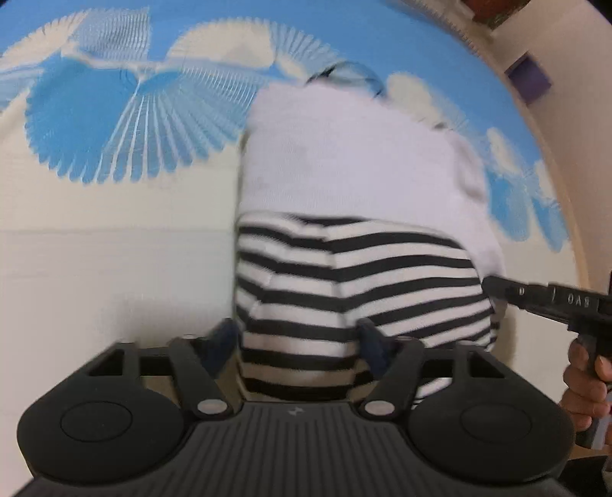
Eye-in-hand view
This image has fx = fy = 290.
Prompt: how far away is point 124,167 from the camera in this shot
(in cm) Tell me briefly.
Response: In this image, the depth of point 124,167 is roughly 17.8 centimetres.

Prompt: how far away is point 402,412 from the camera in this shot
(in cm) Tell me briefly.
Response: In this image, the depth of point 402,412 is roughly 5.8 centimetres.

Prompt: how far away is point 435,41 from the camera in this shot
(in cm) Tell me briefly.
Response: In this image, the depth of point 435,41 is roughly 54.9 centimetres.

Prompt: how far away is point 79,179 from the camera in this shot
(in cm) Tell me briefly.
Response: In this image, the depth of point 79,179 is roughly 15.9 centimetres.

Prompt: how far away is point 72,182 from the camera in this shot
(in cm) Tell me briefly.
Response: In this image, the depth of point 72,182 is roughly 15.6 centimetres.

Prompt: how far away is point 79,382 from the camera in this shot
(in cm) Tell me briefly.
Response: In this image, the depth of point 79,382 is roughly 5.6 centimetres.

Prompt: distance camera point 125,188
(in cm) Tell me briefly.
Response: The estimated depth of point 125,188 from the camera is 17.4 centimetres.

